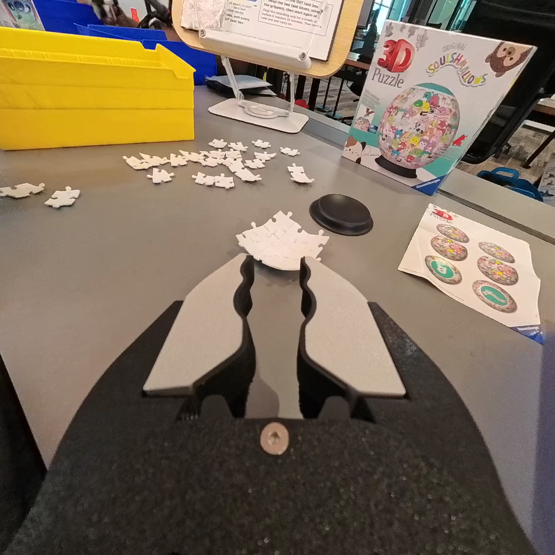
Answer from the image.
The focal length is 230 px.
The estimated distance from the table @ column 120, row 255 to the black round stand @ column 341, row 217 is 0.26 metres.
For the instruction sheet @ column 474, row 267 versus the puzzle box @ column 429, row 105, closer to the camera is the instruction sheet.
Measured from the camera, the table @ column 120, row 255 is 0.23 metres away.
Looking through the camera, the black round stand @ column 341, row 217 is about 0.31 metres away.
